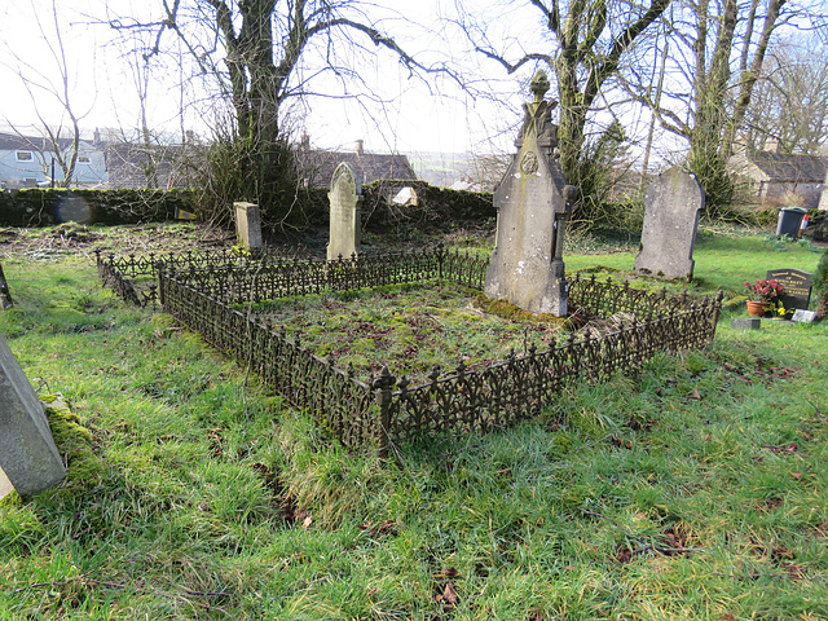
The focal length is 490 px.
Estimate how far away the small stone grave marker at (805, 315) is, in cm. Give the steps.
Edges: (792, 315), (815, 317)
Real size across the view ≈ 35.7 cm
Size in pixels = sqrt((815 - 792)^2 + (317 - 315)^2) = 23 px
Distance = focal length * real size / size in pixels = 490 * 35.7 / 23 = 760.6 cm
